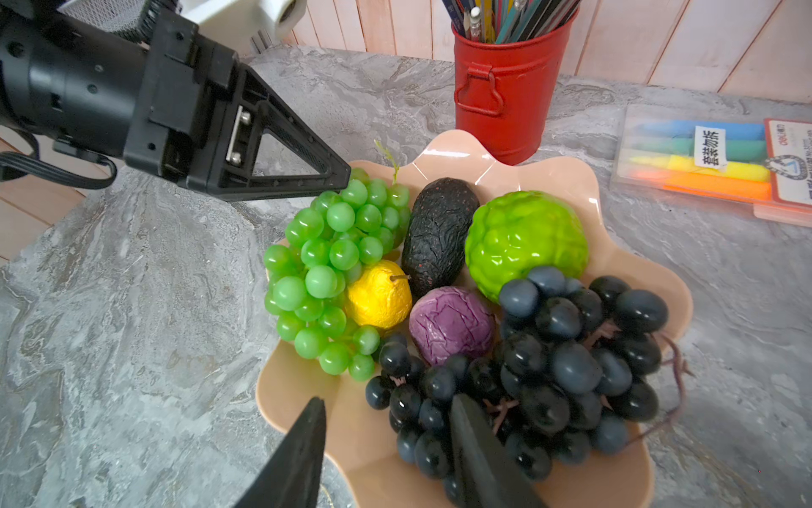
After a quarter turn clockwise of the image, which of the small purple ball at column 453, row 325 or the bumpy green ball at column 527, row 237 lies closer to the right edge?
the bumpy green ball
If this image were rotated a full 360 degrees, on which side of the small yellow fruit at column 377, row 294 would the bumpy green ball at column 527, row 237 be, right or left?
right
